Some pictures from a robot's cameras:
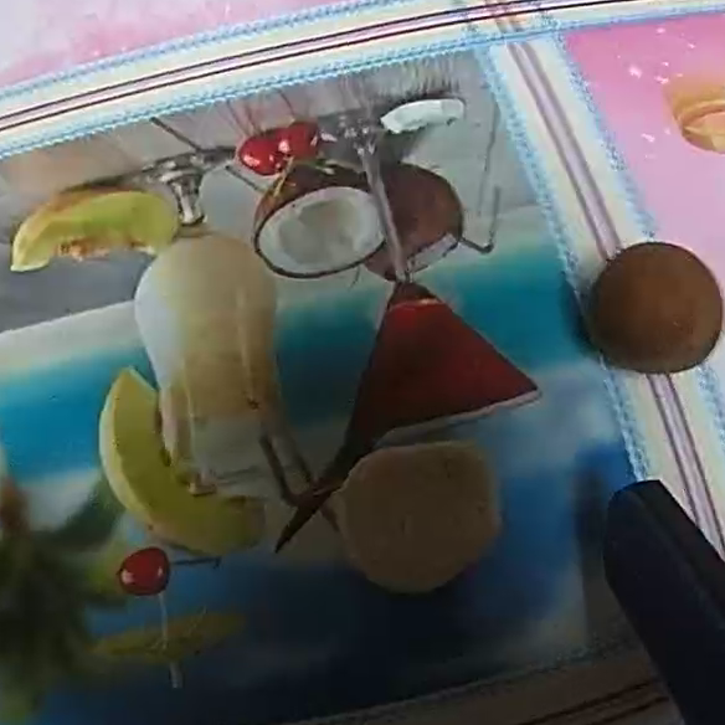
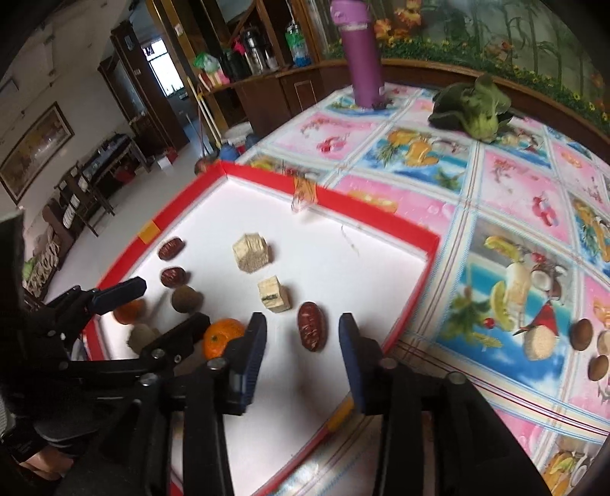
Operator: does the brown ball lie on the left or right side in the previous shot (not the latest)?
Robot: right
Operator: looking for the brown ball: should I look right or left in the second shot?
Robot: left
